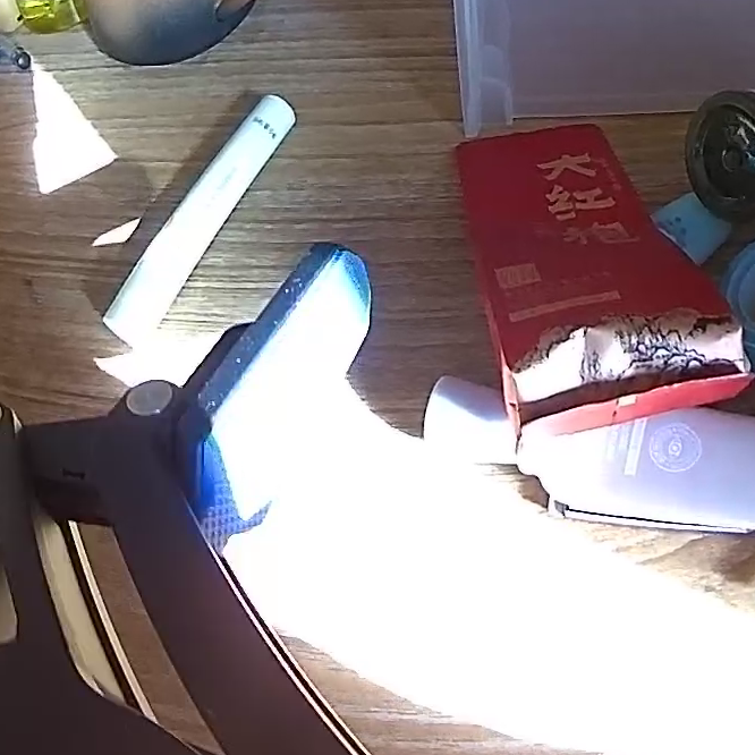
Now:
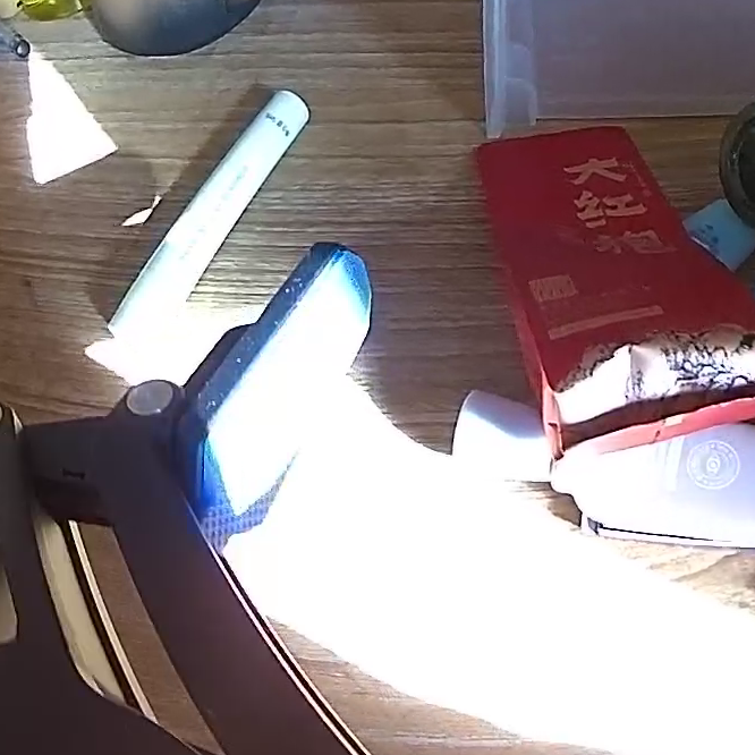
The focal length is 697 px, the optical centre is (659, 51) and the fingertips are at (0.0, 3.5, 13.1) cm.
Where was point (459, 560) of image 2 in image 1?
[431, 541]
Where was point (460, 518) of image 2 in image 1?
[433, 503]
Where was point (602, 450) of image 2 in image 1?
[559, 430]
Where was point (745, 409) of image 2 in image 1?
[700, 391]
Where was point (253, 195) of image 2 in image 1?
[241, 195]
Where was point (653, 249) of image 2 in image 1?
[619, 240]
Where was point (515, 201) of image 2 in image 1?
[490, 196]
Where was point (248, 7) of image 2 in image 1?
[238, 17]
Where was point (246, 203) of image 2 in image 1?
[235, 202]
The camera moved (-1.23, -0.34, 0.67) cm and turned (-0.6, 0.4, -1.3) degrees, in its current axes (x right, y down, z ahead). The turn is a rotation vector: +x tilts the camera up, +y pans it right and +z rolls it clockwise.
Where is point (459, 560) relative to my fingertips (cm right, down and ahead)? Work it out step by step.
Match in image 1: (431, 541)
Lens distortion: too large to triangulate
Depth ~ 13.3 cm
Right of the camera ~ -4.9 cm
Down from the camera ~ 12.6 cm
Offset = (right, down, depth) - fingertips = (-4.9, 12.6, 13.3) - (0.0, 3.5, 13.1) = (-4.9, 9.1, 0.2) cm
Between the fingers? no
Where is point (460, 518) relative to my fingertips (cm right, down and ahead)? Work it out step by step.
Match in image 1: (433, 503)
Lens distortion: too large to triangulate
Depth ~ 14.2 cm
Right of the camera ~ -5.0 cm
Down from the camera ~ 11.8 cm
Offset = (right, down, depth) - fingertips = (-5.0, 11.8, 14.2) - (0.0, 3.5, 13.1) = (-5.0, 8.3, 1.1) cm
Between the fingers? no
